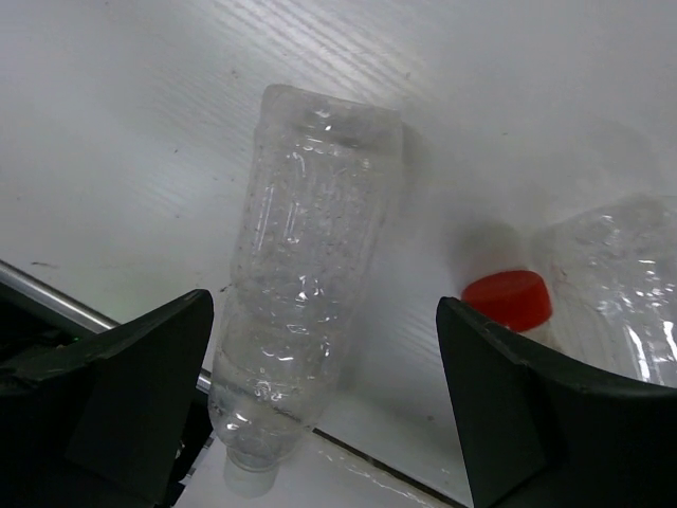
1. Where along the depth axis is point (620,262), counting from the camera? (Unit: centimeters) A rough figure will do. Spell it out.
Twenty-one centimetres
2. What is the distance between the camera and point (453,128)? (Unit: centimeters) A rough figure will do. Spell it out.
Twenty centimetres
3. I'm trying to tell which is farther from the camera, point (183,41) or point (224,490).
Point (224,490)
4. Depth reading at point (635,331)? (Unit: centimeters) A rough figure will do. Spell it out.
Twenty-two centimetres
5. In the actual world, point (620,262) is how far from point (586,213)? (Unit: centimeters) A rough figure will do. Spell it out.
Three centimetres
6. Point (16,151) — depth? (Unit: centimeters) A rough figure will do. Spell it out.
Twenty-two centimetres
7. i need the depth for point (586,213)
(Unit: centimeters) A rough figure will do. Spell it out.
Twenty-one centimetres
